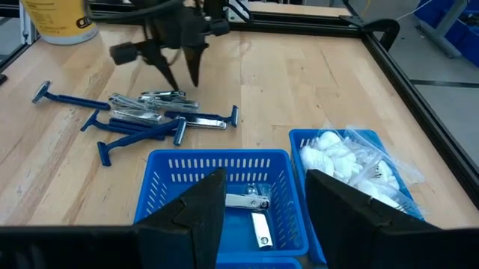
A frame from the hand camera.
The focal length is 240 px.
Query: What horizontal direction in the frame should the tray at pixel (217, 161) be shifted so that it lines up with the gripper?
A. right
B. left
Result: A. right
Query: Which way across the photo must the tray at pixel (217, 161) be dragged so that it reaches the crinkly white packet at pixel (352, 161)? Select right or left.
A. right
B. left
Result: A. right
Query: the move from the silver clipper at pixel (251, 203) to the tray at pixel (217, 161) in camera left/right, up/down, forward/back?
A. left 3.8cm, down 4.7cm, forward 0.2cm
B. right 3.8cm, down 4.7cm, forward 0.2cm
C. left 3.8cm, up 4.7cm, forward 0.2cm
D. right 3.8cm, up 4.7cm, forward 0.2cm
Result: C. left 3.8cm, up 4.7cm, forward 0.2cm
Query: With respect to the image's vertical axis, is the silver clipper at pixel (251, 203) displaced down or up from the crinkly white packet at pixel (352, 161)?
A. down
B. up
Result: A. down
